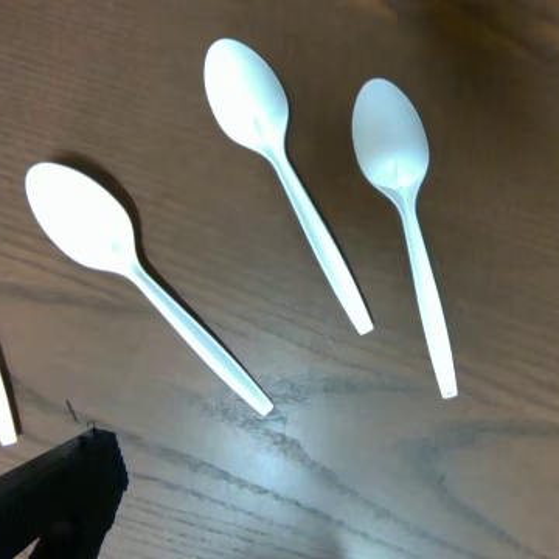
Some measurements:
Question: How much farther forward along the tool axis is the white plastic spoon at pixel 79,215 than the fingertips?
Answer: 17.3 cm

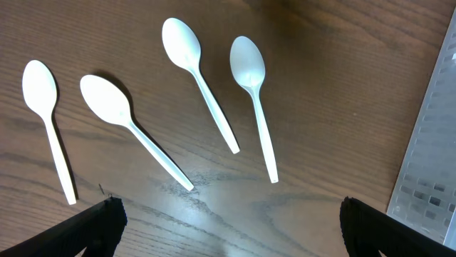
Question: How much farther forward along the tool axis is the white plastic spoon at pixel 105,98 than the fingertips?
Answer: 17.3 cm

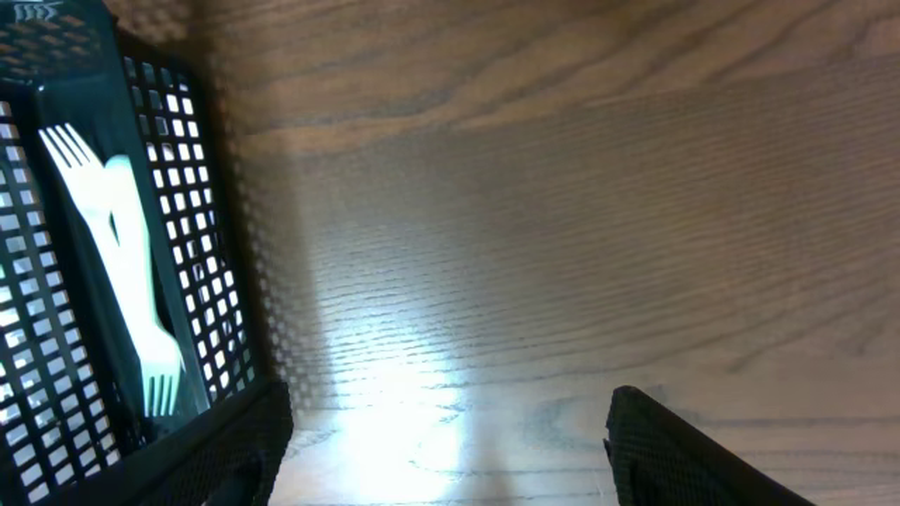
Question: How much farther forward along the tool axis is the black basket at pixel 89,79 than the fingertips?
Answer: 20.8 cm

